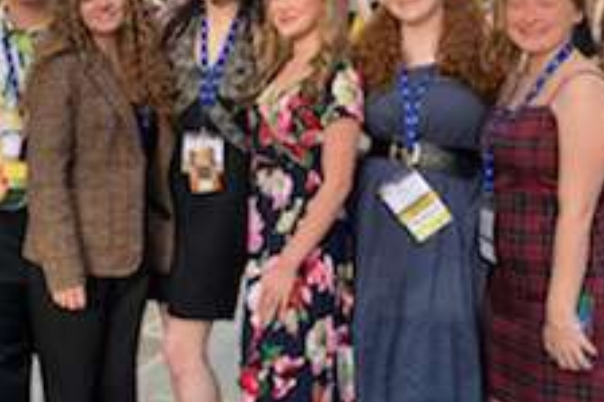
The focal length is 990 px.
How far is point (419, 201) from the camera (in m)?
2.92
